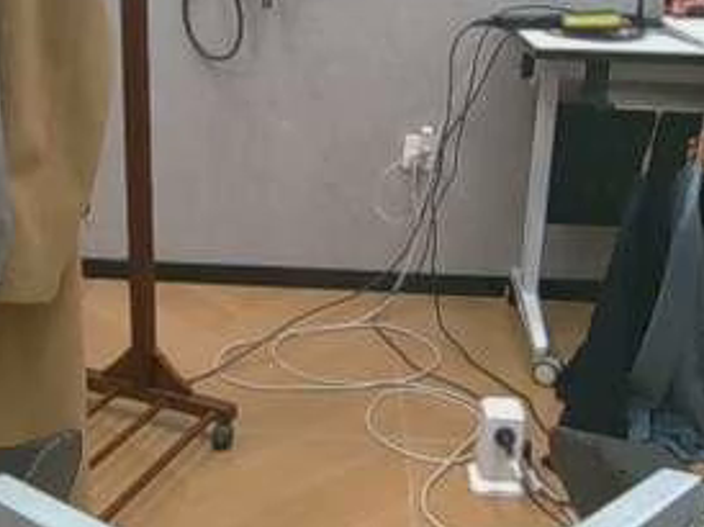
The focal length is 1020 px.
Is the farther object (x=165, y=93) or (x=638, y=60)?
(x=165, y=93)

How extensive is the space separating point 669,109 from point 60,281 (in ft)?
4.514

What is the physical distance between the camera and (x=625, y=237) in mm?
1990

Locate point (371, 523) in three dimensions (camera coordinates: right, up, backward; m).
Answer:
(0.030, -0.438, -1.752)

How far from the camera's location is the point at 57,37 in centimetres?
109.3

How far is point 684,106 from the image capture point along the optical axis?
2.079 metres

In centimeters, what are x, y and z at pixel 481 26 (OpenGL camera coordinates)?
(29.1, 53.7, -230.3)

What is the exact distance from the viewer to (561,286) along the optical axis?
2.742 metres

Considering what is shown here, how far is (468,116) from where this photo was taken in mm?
2570

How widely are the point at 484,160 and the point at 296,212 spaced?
19.67 inches

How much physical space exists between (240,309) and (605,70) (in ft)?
3.502

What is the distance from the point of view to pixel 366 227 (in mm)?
2679

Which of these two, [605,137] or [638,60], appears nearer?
[638,60]

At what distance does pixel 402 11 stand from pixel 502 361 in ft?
2.880

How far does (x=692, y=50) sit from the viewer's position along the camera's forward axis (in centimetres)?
201.8

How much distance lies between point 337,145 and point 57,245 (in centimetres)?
153.8

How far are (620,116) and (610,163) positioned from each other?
112 millimetres

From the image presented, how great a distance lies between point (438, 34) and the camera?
2511mm

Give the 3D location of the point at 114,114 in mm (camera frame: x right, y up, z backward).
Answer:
(-603, 380, -2525)

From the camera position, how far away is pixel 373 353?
7.796 ft
